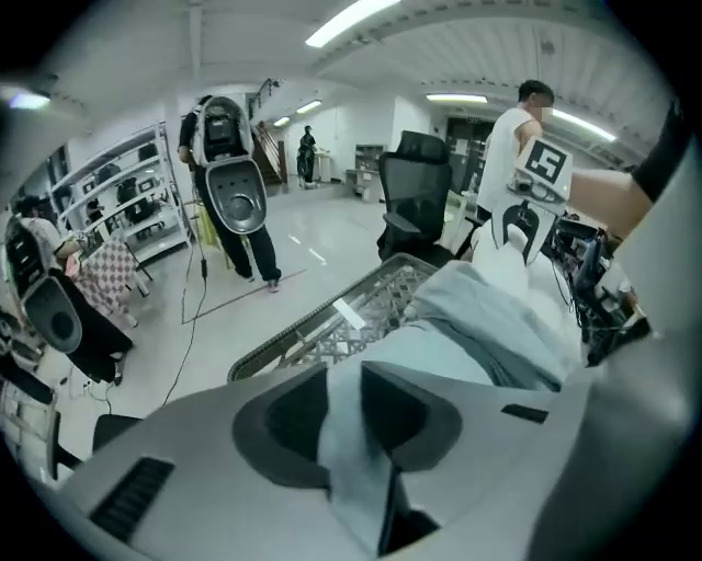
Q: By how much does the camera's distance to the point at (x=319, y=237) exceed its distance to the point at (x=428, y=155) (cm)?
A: 135.6
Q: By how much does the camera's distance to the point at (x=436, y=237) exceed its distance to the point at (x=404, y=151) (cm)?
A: 34.2
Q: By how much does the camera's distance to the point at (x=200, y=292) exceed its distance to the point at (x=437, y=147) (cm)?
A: 56.5
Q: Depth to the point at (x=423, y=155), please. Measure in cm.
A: 77.5
